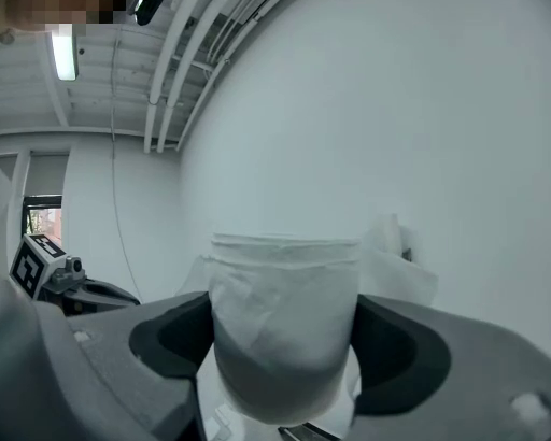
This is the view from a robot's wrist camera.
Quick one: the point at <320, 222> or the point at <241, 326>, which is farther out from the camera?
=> point at <320, 222>
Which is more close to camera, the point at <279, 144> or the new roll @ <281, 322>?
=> new roll @ <281, 322>
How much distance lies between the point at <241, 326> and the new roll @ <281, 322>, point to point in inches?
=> 0.7
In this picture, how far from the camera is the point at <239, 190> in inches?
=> 33.7
